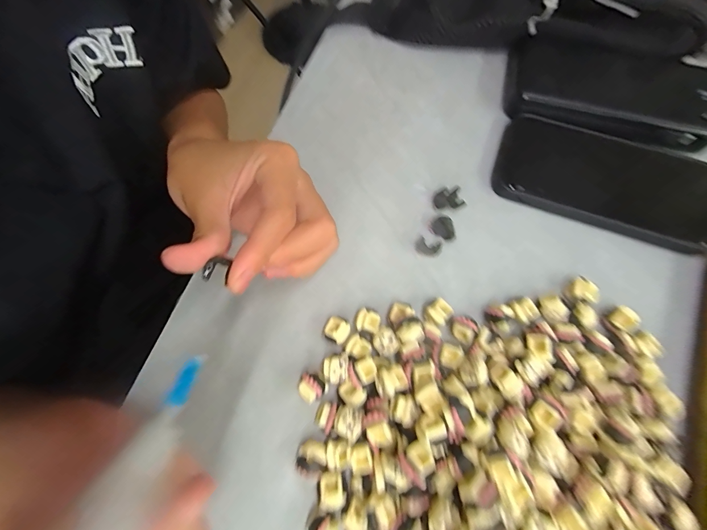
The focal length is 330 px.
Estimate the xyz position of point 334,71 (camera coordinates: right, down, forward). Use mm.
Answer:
(-16, -167, 285)

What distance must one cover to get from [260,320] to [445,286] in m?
0.124

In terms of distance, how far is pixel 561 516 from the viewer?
0.517ft

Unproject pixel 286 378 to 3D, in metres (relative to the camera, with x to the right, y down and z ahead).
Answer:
(-0.040, 0.069, 0.201)

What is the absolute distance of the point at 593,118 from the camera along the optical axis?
0.823ft

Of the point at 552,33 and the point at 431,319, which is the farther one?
the point at 552,33

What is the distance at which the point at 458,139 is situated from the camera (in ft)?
0.873

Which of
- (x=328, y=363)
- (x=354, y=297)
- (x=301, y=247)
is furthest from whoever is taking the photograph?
(x=354, y=297)

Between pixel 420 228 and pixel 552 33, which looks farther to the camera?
pixel 552 33

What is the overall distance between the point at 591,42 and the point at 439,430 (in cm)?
31.8

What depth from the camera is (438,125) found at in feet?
0.886

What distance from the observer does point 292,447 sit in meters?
0.188

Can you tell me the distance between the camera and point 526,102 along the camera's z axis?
0.254m

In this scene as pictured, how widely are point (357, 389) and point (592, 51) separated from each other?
0.317 m

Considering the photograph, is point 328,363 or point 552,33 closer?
point 328,363

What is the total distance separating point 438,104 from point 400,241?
13.1 cm

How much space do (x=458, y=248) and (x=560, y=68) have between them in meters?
0.175

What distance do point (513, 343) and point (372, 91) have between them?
0.226 metres

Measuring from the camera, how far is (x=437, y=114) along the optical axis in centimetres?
27.3

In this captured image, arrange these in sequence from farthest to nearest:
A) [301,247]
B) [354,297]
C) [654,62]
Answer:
[654,62] > [354,297] > [301,247]

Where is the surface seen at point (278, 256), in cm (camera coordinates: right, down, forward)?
(-3.8, -0.4, 16.5)

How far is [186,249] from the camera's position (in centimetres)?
14.2

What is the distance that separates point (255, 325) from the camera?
21.1 cm
